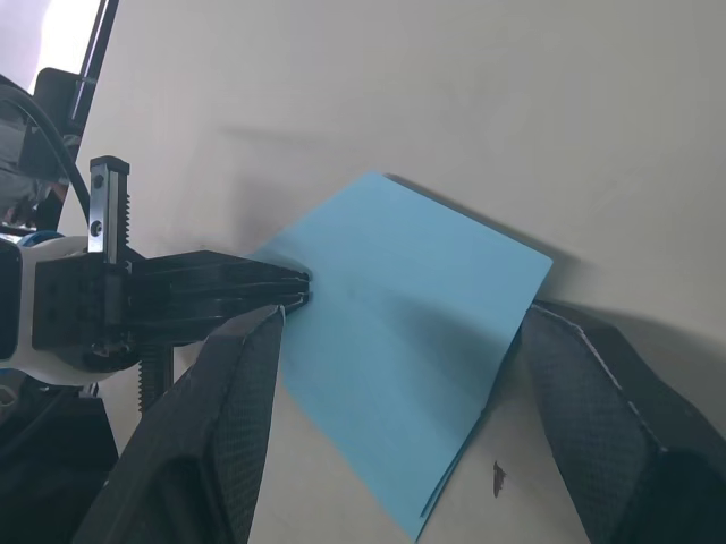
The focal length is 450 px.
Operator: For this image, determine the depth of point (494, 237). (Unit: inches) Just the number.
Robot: 4.4
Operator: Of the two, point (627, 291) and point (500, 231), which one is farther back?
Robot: point (500, 231)
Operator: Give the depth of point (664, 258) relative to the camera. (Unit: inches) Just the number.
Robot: 3.4
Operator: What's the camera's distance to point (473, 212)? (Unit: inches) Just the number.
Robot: 4.6
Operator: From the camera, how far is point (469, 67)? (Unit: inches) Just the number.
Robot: 5.1
